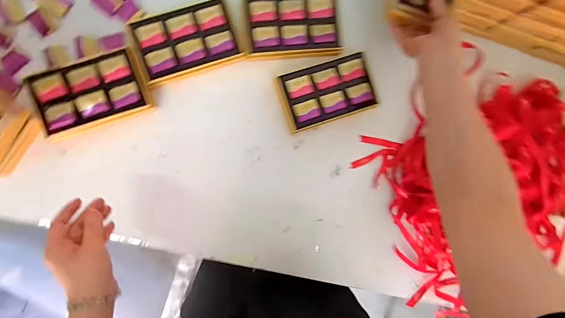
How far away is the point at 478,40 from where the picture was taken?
1.972 ft

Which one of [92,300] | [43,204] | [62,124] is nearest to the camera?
[92,300]

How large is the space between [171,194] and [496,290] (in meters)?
0.47

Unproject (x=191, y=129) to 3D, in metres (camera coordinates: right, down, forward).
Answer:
(-0.158, -0.051, 0.520)

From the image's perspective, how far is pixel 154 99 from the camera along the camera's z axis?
0.49 metres

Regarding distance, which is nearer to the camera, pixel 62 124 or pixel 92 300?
pixel 92 300

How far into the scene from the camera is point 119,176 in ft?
1.71

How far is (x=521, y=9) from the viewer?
1.634 feet

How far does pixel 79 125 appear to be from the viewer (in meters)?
0.48

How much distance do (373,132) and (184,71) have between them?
352 mm

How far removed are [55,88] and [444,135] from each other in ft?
1.85

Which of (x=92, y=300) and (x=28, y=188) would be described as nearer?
(x=92, y=300)

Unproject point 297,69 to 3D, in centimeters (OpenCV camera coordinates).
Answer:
(2.6, -15.2, 51.0)

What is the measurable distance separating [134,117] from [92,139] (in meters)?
0.08

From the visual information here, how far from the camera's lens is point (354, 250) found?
1.844 feet

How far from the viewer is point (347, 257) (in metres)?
0.56

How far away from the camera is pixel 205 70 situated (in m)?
0.50

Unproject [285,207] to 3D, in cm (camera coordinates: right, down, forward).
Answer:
(0.6, 8.8, 54.8)

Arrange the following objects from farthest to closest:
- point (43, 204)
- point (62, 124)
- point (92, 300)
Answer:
point (43, 204)
point (62, 124)
point (92, 300)

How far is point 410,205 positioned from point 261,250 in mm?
288

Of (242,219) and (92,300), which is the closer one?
(92,300)

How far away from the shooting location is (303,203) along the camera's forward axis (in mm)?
551

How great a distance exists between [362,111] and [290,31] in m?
0.19
